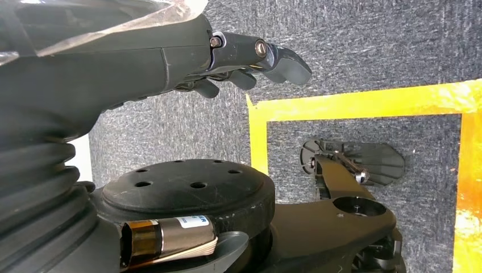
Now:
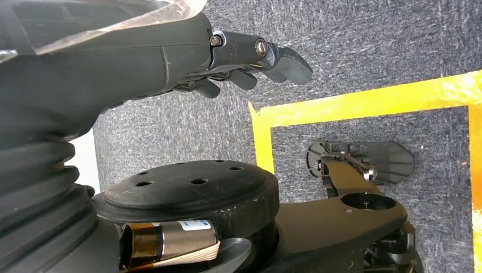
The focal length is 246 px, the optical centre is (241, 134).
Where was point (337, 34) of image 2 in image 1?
[339, 32]
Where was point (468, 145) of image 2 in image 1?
[457, 152]
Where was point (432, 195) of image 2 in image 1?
[419, 198]
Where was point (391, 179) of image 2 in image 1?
[381, 180]
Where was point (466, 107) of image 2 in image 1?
[460, 115]
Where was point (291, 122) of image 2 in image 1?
[288, 118]
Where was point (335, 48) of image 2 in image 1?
[336, 47]
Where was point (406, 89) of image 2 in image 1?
[403, 92]
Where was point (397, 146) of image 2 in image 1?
[389, 148]
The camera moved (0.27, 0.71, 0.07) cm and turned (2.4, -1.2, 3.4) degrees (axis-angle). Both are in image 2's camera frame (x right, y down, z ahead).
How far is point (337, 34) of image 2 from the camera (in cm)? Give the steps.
Match in image 1: (339, 32)
Lens distortion: small
Without the rotation = (339, 32) rotated by (-2.4, 1.2, -3.4) degrees = (337, 37)
Parallax in y = 37 - 34 = 3 px, too small to triangulate
Depth by eye ≈ 49.4 cm
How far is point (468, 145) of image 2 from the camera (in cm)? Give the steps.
Match in image 1: (457, 152)
Lens distortion: small
Without the rotation = (457, 152) rotated by (-2.4, 1.2, -3.4) degrees = (468, 150)
Parallax in y = 150 - 145 = 5 px, too small to triangulate
Depth by eye ≈ 38.0 cm
